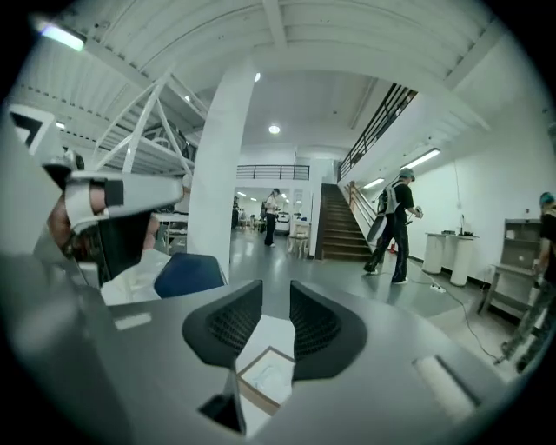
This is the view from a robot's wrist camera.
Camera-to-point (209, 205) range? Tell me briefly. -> Close to 0.86 metres.
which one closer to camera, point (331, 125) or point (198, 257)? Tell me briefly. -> Point (198, 257), I think.
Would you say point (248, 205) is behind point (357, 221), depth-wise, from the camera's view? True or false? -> true
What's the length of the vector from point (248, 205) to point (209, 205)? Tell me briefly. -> Roughly 5.92 metres.
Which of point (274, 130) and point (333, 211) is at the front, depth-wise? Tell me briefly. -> Point (333, 211) is nearer.
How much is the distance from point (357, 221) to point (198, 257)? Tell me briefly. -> 4.00 metres
